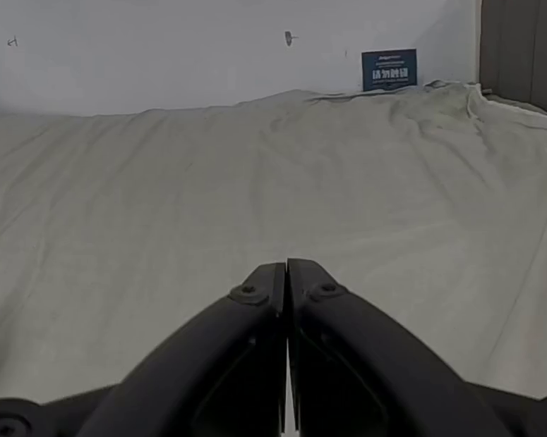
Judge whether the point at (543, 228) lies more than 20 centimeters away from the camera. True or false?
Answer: true
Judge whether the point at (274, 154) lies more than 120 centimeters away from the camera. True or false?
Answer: false
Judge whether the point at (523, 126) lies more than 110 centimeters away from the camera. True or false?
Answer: false
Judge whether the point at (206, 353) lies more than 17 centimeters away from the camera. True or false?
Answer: false
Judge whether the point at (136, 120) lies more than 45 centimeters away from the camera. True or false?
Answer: true
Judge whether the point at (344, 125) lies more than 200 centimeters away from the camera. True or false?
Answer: false
